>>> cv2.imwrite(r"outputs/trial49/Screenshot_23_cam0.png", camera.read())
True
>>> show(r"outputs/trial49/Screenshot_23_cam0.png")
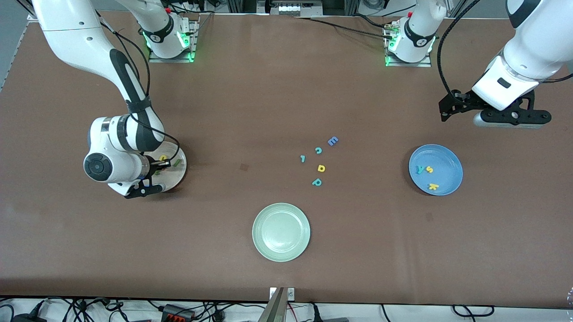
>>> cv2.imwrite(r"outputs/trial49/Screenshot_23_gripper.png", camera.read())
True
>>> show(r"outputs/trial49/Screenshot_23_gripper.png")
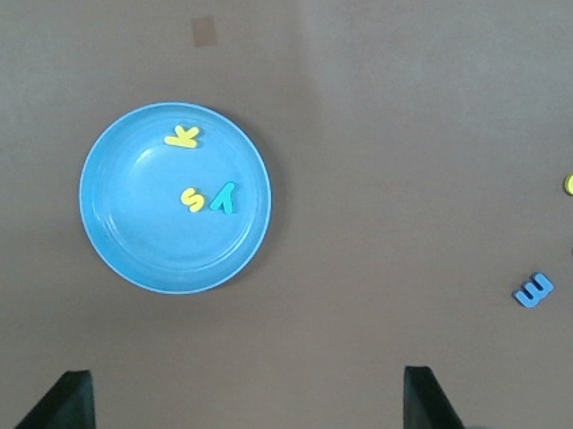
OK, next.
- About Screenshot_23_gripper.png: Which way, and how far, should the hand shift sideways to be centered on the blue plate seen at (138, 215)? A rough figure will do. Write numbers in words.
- left: six inches
